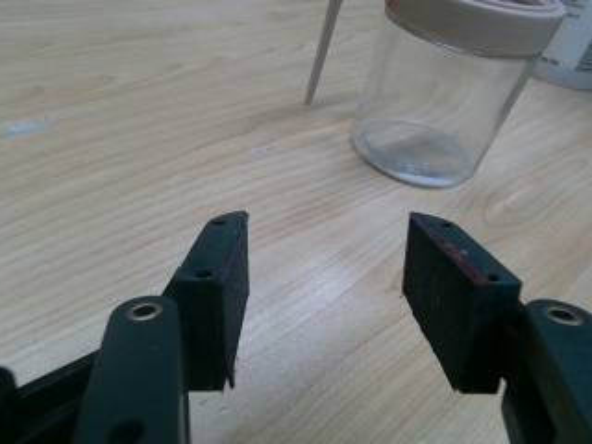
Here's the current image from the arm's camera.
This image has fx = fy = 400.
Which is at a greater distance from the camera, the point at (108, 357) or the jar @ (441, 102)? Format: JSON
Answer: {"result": "jar @ (441, 102)"}
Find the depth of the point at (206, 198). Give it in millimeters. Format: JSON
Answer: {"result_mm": 192}
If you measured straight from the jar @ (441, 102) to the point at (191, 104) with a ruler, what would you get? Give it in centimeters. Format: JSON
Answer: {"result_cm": 14.7}
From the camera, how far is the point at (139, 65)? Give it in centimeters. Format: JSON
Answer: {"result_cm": 27.6}
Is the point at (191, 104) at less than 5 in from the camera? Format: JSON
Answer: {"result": false}
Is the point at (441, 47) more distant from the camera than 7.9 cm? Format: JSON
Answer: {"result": true}
